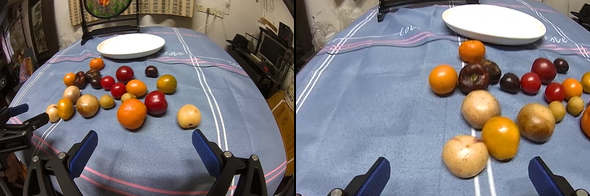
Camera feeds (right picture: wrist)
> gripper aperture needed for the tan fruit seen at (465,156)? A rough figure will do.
39 mm.
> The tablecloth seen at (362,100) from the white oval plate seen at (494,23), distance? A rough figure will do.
372 mm.
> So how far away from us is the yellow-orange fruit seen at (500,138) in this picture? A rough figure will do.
146 mm.
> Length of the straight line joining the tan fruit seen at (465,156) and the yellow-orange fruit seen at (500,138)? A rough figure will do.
36 mm.
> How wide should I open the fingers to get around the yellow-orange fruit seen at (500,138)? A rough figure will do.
34 mm.
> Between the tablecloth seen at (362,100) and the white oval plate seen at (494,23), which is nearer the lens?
The tablecloth.
